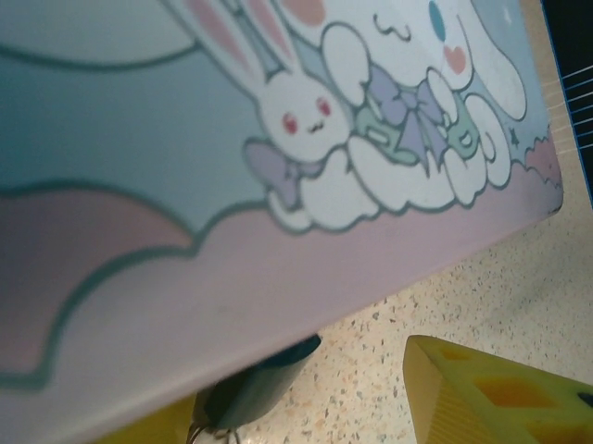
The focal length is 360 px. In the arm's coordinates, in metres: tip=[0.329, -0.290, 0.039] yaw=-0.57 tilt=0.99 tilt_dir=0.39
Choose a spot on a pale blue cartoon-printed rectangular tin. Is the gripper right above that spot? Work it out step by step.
Pale blue cartoon-printed rectangular tin: at (232, 171)
Going straight down, the gripper lands at: (301, 353)
Gap right in the picture ~ -0.051 m
Gap up in the picture ~ 0.021 m
Picture right, in the arm's axes = (cos(yaw), sin(yaw)) = (cos(-0.57), sin(-0.57)) = (0.842, -0.540)
Picture up, in the arm's axes = (-sin(yaw), cos(yaw)) = (0.540, 0.842)
Move = gap right * picture right + gap up * picture up = -0.051 * (0.842, -0.540) + 0.021 * (0.540, 0.842) = (-0.032, 0.045) m
New position = tip + move = (0.329, -0.290) + (-0.032, 0.045) = (0.297, -0.245) m
Distance to move = sqrt((-0.032)**2 + 0.045**2) = 0.055 m
Lined up (within 0.02 m)? 0.055 >= 0.02, so no
